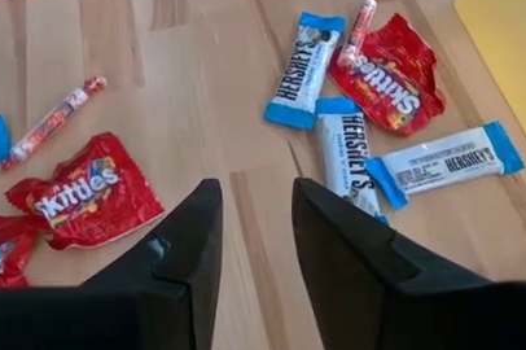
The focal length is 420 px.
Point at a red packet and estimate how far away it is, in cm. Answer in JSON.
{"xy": [389, 82], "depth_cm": 28.7}
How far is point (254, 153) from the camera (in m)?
0.279
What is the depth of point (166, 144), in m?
0.285
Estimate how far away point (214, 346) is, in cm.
22.9
